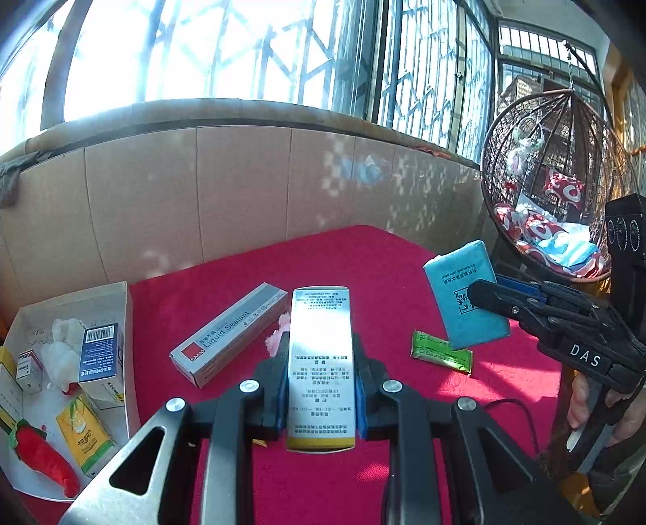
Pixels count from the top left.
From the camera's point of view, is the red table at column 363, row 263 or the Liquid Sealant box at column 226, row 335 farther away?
My answer is the red table.

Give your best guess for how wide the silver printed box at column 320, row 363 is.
Approximately 2.4 centimeters.

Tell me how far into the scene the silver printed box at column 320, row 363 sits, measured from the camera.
Approximately 8.8 centimeters.

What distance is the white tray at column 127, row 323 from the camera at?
Depth: 23.7 centimeters.

